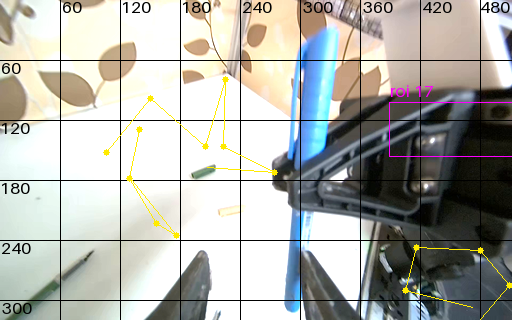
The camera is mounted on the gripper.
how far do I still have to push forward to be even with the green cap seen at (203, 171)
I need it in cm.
29.0 centimeters.
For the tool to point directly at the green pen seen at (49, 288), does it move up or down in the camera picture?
Down.
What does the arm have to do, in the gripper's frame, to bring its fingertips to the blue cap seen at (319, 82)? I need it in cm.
Right: 2.8 centimeters, up: 8.1 centimeters and forward: 2.1 centimeters.
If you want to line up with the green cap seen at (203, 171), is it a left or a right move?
Left.
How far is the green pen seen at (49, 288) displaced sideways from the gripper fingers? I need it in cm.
Left: 26.4 centimeters.
